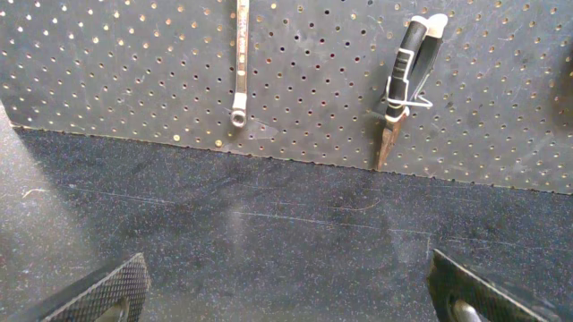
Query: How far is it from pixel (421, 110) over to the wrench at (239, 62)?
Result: That's roughly 0.205 m.
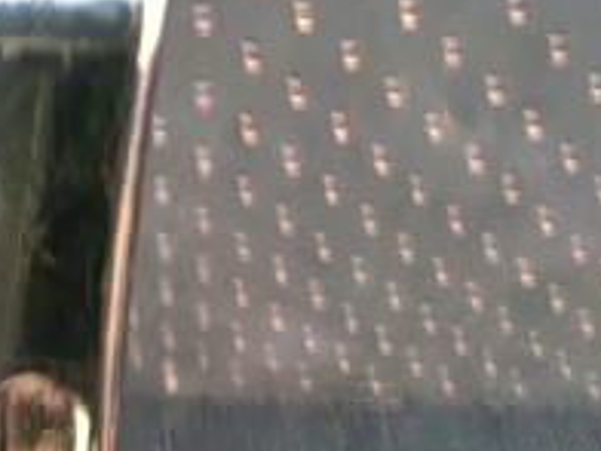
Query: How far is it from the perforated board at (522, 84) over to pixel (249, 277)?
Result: That's roughly 0.107 m.
